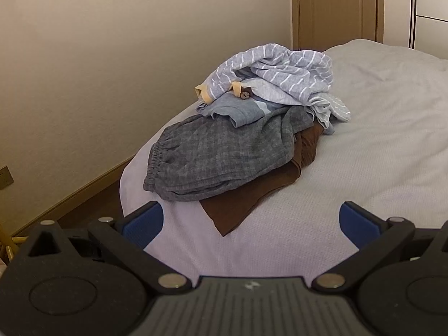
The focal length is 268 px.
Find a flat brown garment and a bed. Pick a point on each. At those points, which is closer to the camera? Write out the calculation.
Flat brown garment: pixel (243, 204), depth ~ 34.3 cm
Bed: pixel (420, 139), depth ~ 47.5 cm
Comparison: 34.3 < 47.5
Closer: flat brown garment
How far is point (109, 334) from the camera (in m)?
0.04
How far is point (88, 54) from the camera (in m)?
1.05
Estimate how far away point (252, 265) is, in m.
0.32
